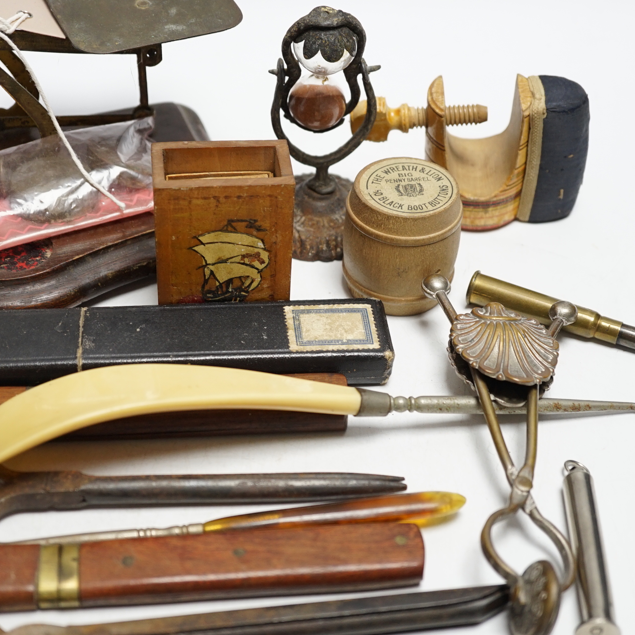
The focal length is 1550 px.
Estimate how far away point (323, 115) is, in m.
0.538
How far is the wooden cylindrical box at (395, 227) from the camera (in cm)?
52.3
